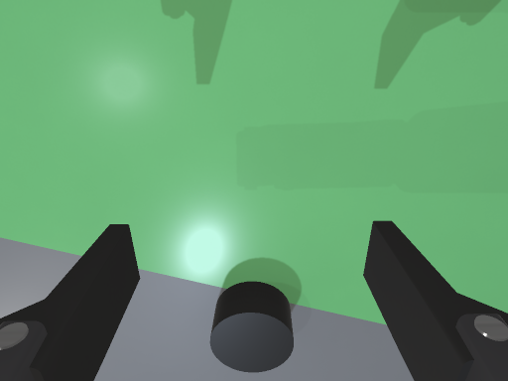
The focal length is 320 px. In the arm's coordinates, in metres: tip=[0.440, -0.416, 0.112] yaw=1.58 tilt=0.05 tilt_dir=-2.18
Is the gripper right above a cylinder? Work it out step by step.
Cylinder: pixel (252, 327)
Spot straight below the gripper: (255, 171)
Error right in the image ≈ -0.002 m
Error up in the image ≈ -0.072 m
Image right, in the arm's axes = (cos(yaw), sin(yaw)) = (cos(1.58), sin(1.58)) = (-0.009, 1.000)
Image up, in the arm's axes = (-sin(yaw), cos(yaw)) = (-1.000, -0.009)
Move = error right × image right + error up × image up = -0.002 × (-0.009, 1.000) + (-0.072) × (-1.000, -0.009) = (0.072, -0.001) m
New position = tip + move = (0.440, -0.416) + (0.072, -0.001) = (0.512, -0.417) m
Distance to move = √(0.072² + (-0.001)²) = 0.072 m
Lined up (within 0.02 m)? 0.072 ≥ 0.02, so no
